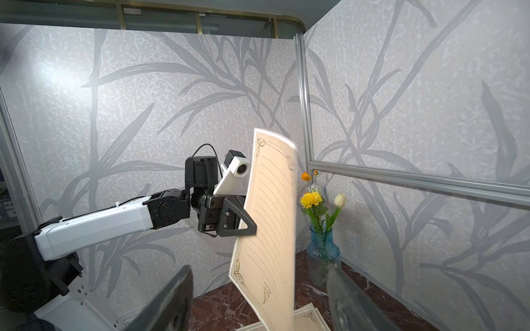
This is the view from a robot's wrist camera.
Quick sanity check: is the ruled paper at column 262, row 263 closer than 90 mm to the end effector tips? No.
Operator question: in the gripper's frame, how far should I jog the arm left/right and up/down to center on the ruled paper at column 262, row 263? 3 mm to the right and 162 mm down.
